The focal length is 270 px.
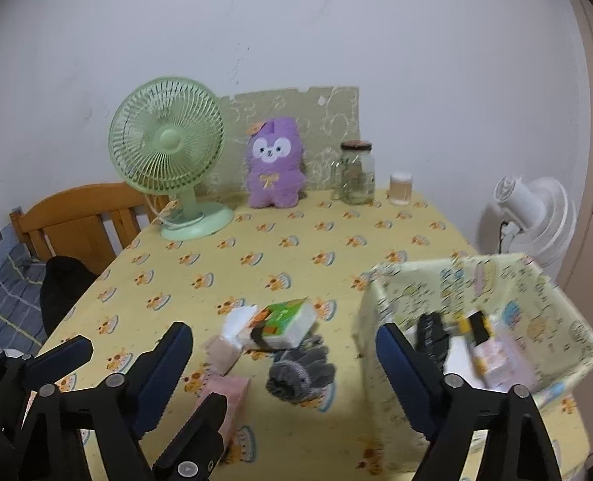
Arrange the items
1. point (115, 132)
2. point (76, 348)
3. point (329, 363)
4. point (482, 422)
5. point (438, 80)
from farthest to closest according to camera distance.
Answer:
point (438, 80) → point (115, 132) → point (329, 363) → point (76, 348) → point (482, 422)

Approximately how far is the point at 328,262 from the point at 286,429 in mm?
260

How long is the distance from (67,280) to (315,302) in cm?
81.1

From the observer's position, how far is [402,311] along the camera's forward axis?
0.228 m

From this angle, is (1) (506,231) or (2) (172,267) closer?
(2) (172,267)

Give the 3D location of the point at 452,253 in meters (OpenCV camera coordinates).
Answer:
(0.266, 0.018, 0.396)

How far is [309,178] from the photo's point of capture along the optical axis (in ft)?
2.273

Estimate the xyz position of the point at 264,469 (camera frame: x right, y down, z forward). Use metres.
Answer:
(-0.023, 0.178, 0.148)

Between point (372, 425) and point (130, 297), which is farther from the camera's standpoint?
point (130, 297)

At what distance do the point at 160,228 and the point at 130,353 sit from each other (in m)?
0.377

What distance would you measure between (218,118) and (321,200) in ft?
1.029

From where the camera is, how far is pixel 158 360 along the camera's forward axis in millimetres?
78

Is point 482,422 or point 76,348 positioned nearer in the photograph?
point 482,422

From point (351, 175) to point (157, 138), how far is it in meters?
0.404

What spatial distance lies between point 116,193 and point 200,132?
0.473 metres

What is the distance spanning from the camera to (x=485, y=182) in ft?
2.180

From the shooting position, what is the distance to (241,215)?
0.593 meters

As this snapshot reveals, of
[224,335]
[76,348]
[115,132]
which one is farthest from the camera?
[115,132]

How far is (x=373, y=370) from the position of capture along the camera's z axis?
18.0 centimetres

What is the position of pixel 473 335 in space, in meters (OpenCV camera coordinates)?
(0.161, 0.082, 0.188)

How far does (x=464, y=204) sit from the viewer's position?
706mm

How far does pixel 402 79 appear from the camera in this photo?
55.3 cm

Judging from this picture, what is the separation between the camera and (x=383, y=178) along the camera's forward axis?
0.684 m
